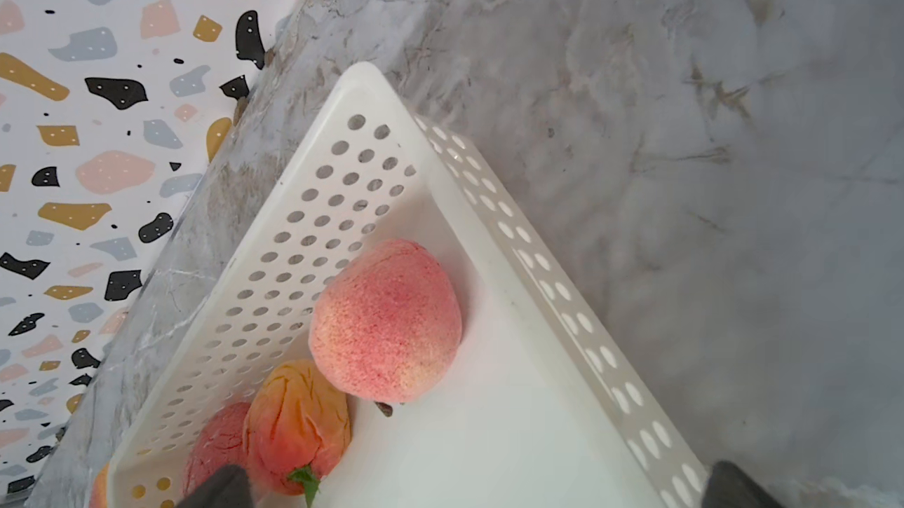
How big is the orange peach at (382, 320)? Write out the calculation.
Real size ≈ 6.4 cm
Edges: (338, 276), (441, 378)
Apparent size = √((441 − 338)² + (378 − 276)²) = 145 px
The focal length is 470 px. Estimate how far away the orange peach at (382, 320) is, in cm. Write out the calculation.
Depth = focal length × real size / apparent size = 470 × 6.4 / 145 = 20.7 cm
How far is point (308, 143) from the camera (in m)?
0.213
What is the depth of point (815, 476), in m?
0.158
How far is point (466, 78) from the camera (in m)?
0.270
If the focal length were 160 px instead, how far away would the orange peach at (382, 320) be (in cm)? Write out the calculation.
Depth = focal length × real size / apparent size = 160 × 6.4 / 145 = 7.1 cm
